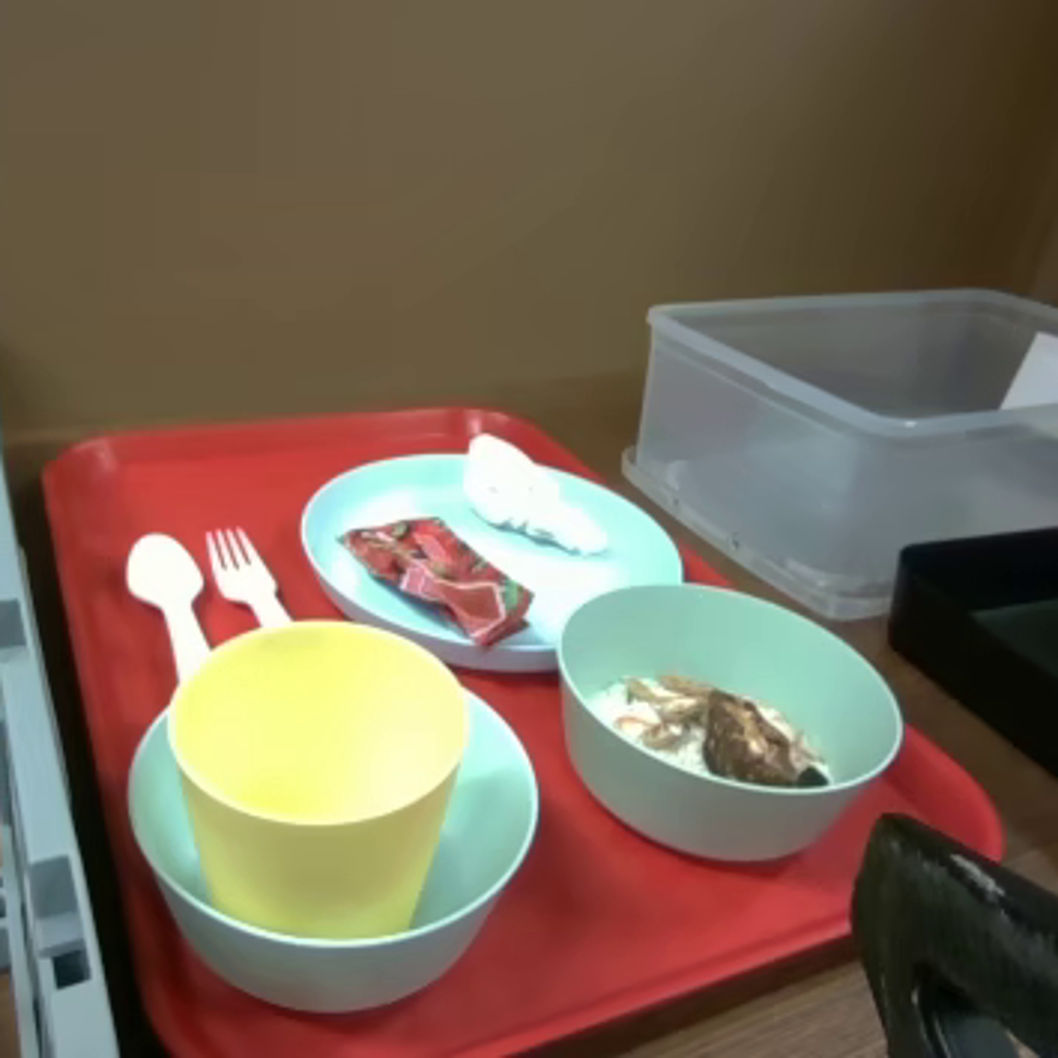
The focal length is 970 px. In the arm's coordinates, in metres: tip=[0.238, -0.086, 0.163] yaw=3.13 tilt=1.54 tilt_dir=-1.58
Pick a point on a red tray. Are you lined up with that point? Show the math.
Red tray: pixel (626, 925)
Spot straight below the gripper: below the image
Offset right in the image ≈ 0.088 m
Offset up in the image ≈ 0.141 m
Image right, in the arm's axes = (cos(yaw), sin(yaw)) = (cos(3.13), sin(3.13)) = (-1.000, 0.012)
Image up, in the arm's axes = (-sin(yaw), cos(yaw)) = (-0.012, -1.000)
Move = offset right × image right + offset up × image up = 0.088 × (-1.000, 0.012) + 0.141 × (-0.012, -1.000) = (-0.090, -0.140) m
Target = tip + move = (0.238, -0.086) + (-0.090, -0.140) = (0.148, -0.226) m
Distance to move = √((-0.090)² + (-0.140)²) = 0.166 m
Lined up (within 0.02 m)? 0.166 ≥ 0.02, so no
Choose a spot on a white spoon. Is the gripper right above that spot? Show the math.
White spoon: pixel (162, 569)
Spot straight below the gripper: below the image
Offset right in the image ≈ -0.093 m
Offset up in the image ≈ 0.313 m
Image right, in the arm's axes = (cos(yaw), sin(yaw)) = (cos(3.13), sin(3.13)) = (-1.000, 0.012)
Image up, in the arm's axes = (-sin(yaw), cos(yaw)) = (-0.012, -1.000)
Move = offset right × image right + offset up × image up = -0.093 × (-1.000, 0.012) + 0.313 × (-0.012, -1.000) = (0.089, -0.314) m
Target = tip + move = (0.238, -0.086) + (0.089, -0.314) = (0.327, -0.400) m
Distance to move = √(0.089² + (-0.314)²) = 0.326 m
Lined up (within 0.02 m)? 0.326 ≥ 0.02, so no
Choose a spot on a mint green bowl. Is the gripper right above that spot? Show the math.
Mint green bowl: pixel (706, 635)
Spot straight below the gripper: below the image
Offset right in the image ≈ 0.141 m
Offset up in the image ≈ 0.263 m
Image right, in the arm's axes = (cos(yaw), sin(yaw)) = (cos(3.13), sin(3.13)) = (-1.000, 0.012)
Image up, in the arm's axes = (-sin(yaw), cos(yaw)) = (-0.012, -1.000)
Move = offset right × image right + offset up × image up = 0.141 × (-1.000, 0.012) + 0.263 × (-0.012, -1.000) = (-0.144, -0.261) m
Target = tip + move = (0.238, -0.086) + (-0.144, -0.261) = (0.094, -0.347) m
Distance to move = √((-0.144)² + (-0.261)²) = 0.298 m
Lined up (within 0.02 m)? 0.298 ≥ 0.02, so no
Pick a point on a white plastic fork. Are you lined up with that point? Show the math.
White plastic fork: pixel (243, 575)
Spot straight below the gripper: below the image
Offset right in the image ≈ -0.057 m
Offset up in the image ≈ 0.316 m
Image right, in the arm's axes = (cos(yaw), sin(yaw)) = (cos(3.13), sin(3.13)) = (-1.000, 0.012)
Image up, in the arm's axes = (-sin(yaw), cos(yaw)) = (-0.012, -1.000)
Move = offset right × image right + offset up × image up = -0.057 × (-1.000, 0.012) + 0.316 × (-0.012, -1.000) = (0.053, -0.317) m
Target = tip + move = (0.238, -0.086) + (0.053, -0.317) = (0.291, -0.403) m
Distance to move = √(0.053² + (-0.317)²) = 0.321 m
Lined up (within 0.02 m)? 0.321 ≥ 0.02, so no
